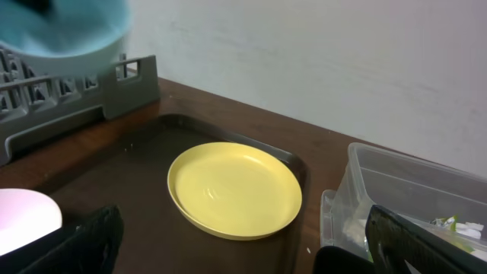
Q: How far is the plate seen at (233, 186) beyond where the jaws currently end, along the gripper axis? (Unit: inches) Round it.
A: 9 in
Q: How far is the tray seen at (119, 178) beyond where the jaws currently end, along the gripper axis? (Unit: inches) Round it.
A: 8 in
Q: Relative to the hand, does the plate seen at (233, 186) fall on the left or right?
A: left
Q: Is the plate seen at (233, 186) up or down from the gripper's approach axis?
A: down
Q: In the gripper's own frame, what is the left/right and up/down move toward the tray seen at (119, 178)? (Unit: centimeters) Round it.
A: left 17 cm; down 12 cm
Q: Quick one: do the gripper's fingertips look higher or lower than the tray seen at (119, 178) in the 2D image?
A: lower
